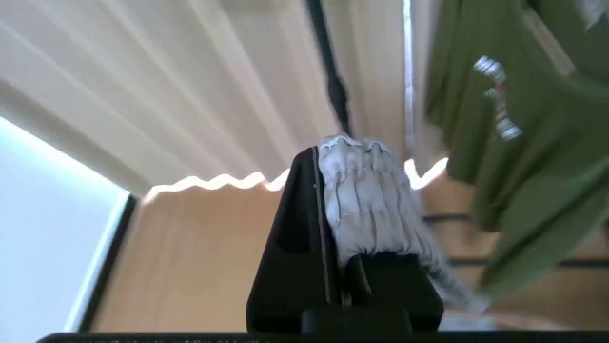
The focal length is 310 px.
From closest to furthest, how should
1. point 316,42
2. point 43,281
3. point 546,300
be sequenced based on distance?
point 316,42 → point 546,300 → point 43,281

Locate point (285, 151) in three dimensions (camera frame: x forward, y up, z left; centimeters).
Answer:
(111.1, 7.2, 6.4)

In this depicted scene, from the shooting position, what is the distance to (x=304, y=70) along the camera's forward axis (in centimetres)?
77.0

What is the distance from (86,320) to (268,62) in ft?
4.843

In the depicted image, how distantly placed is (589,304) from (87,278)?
193.5 cm

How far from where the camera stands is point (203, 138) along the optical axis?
3.533 feet

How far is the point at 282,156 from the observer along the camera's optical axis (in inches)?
45.05

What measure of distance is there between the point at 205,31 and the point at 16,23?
17.80 inches

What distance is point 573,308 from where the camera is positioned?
90.7 centimetres

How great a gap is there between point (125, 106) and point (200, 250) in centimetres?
72.5

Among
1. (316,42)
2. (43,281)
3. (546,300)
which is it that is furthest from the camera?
(43,281)

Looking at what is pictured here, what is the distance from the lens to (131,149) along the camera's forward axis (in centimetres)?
116.9

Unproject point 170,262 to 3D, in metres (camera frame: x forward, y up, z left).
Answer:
(1.419, -0.423, 0.616)

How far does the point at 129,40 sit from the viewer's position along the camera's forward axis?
2.373ft

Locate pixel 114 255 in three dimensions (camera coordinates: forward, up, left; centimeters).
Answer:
(152.4, -42.3, 94.6)

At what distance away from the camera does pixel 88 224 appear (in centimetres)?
144.8

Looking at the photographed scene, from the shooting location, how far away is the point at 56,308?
4.337ft

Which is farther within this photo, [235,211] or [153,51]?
[235,211]

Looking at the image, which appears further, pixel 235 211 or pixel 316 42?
pixel 235 211

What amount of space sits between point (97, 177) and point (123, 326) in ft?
2.295

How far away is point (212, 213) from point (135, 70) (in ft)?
2.668

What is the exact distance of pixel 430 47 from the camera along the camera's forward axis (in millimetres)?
708

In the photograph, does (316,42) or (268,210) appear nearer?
(316,42)
